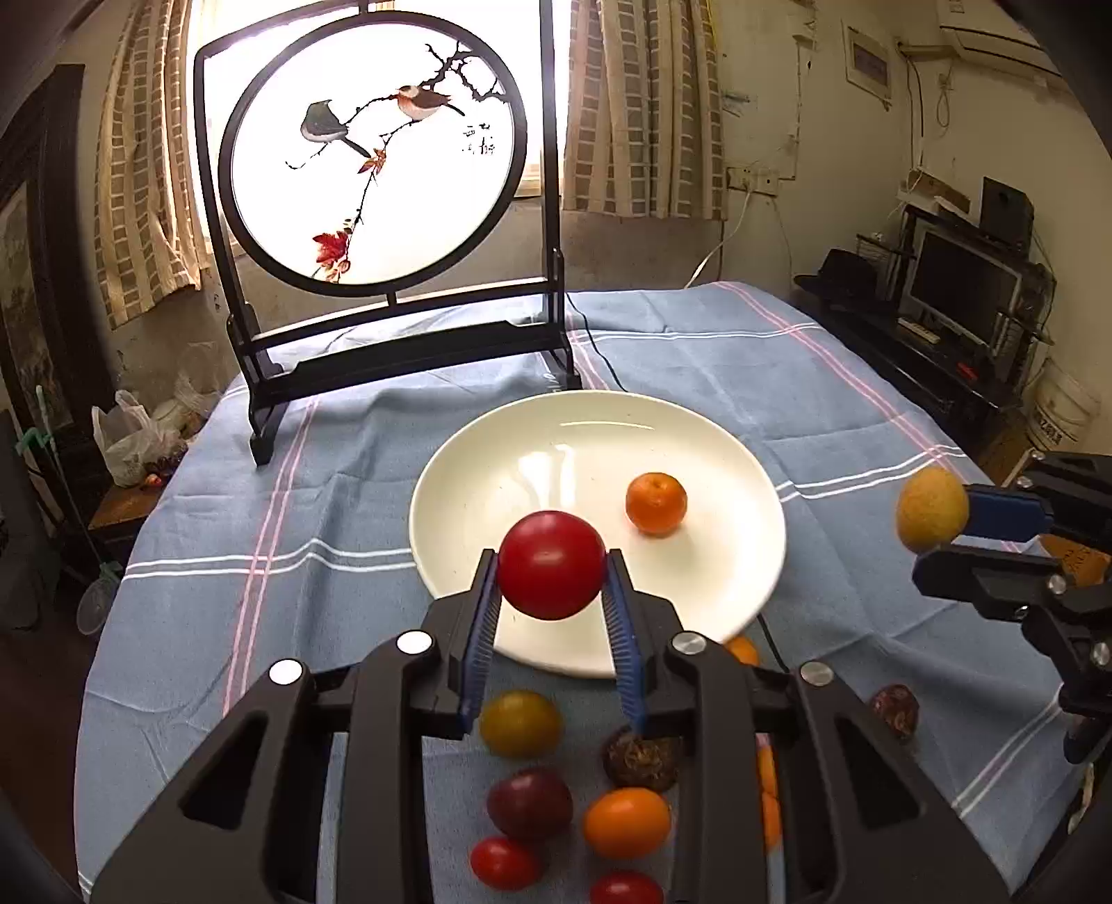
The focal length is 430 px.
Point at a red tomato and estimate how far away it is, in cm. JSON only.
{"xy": [552, 565], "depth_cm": 10.4}
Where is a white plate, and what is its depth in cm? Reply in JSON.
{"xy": [486, 479], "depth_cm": 32.9}
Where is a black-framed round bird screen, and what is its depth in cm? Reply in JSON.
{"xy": [375, 160], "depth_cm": 29.8}
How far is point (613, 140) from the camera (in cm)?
73.8
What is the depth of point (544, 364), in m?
0.49
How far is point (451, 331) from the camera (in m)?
0.43
